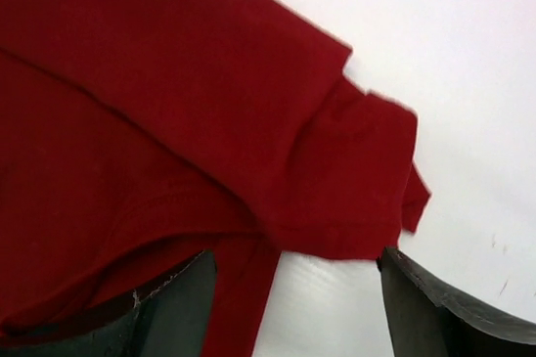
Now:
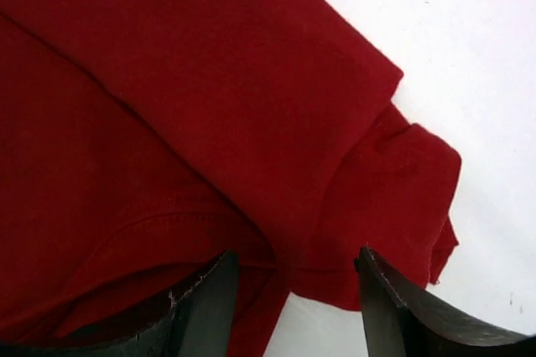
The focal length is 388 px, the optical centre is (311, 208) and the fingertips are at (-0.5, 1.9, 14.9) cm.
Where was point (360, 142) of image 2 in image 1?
[317, 114]
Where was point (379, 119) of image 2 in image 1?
[334, 91]
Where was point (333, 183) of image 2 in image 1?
[295, 150]
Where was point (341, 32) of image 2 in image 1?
[288, 22]
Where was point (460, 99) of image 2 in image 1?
[412, 60]
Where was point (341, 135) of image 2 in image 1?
[295, 108]
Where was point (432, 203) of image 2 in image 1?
[393, 158]
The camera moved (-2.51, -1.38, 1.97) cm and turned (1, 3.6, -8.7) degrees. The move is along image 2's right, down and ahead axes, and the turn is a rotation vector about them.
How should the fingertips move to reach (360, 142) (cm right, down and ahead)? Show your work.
Match in image 1: (317, 114)
Lens distortion: small
Without the rotation = (317, 114) rotated by (-1, -3.6, 8.7) degrees = (306, 121)
Disparity in x = 306 - 360 = -54 px
Pixels from centre = 306 - 311 = -5 px
Depth = (focal length * move right - pixels from centre * move ahead) / disparity = (388 * (-2.51) - (-5) * 1.97) / (-54) = (-973.88 - (-9.85)) / (-54) = -964.03 / (-54) = 17.9 cm
Right of the camera = (x - centre x) * depth / focal length = (360 - 311) * 17.9 / 388 = 2.3 cm
Down from the camera = (y - centre y) * depth / focal length = (142 - 208) * 17.9 / 388 = -3.0 cm
From the fingertips = (right, down, depth) - fingertips = (2.3, -3.0, 17.9) - (-0.5, 1.9, 14.9) = (2.8, -4.9, 3.0) cm
Is that point where the fingertips would close? no
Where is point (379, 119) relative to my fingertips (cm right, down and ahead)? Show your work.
Match in image 1: (334, 91)
Lens distortion: small
Without the rotation = (334, 91) rotated by (-1, -3.6, 8.7) degrees = (326, 102)
Disparity in x = 326 - 379 = -53 px
Pixels from centre = 326 - 311 = 15 px
Depth = (focal length * move right - pixels from centre * move ahead) / disparity = (388 * (-2.51) - 15 * 1.97) / (-53) = (-973.88 - 29.55) / (-53) = -1003.43 / (-53) = 18.9 cm
Right of the camera = (x - centre x) * depth / focal length = (379 - 311) * 18.9 / 388 = 3.3 cm
Down from the camera = (y - centre y) * depth / focal length = (119 - 208) * 18.9 / 388 = -4.3 cm
From the fingertips = (right, down, depth) - fingertips = (3.3, -4.3, 18.9) - (-0.5, 1.9, 14.9) = (3.8, -6.2, 4.0) cm
Is that point where the fingertips would close? no
